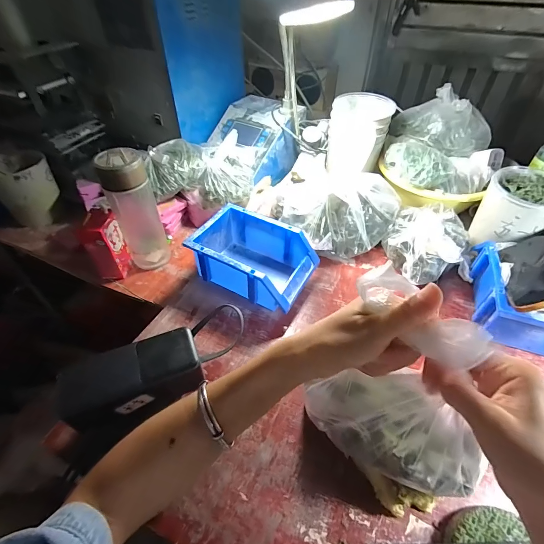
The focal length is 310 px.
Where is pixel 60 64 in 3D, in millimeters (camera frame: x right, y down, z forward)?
(-388, -381, 569)

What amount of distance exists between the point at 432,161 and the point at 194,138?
48.6 cm

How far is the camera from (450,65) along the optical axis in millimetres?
1063

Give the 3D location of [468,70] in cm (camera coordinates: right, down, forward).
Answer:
(67.1, -68.8, 105.4)

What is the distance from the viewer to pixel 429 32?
1.02 meters

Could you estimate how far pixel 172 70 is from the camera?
565 millimetres

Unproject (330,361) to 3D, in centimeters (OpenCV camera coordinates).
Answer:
(4.4, 6.7, 23.3)

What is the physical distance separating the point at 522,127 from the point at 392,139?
80.5cm

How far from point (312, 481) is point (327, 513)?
0.099ft

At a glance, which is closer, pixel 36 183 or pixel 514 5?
pixel 36 183

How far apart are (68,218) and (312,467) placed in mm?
672

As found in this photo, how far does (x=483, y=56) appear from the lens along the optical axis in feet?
3.35

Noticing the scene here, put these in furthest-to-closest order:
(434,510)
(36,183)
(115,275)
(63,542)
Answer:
(36,183) > (115,275) > (434,510) > (63,542)

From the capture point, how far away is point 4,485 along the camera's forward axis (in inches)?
29.08

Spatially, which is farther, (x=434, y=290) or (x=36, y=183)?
(x=36, y=183)

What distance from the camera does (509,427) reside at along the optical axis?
18.5 cm

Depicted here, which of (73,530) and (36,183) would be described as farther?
(36,183)

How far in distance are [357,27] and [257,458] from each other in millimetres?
1260

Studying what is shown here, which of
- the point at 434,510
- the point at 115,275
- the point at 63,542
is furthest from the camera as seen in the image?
the point at 115,275

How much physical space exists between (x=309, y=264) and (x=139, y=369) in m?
0.29

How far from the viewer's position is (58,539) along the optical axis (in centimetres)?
19.2

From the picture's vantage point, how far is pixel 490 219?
0.54m

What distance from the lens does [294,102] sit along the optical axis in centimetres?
63.8
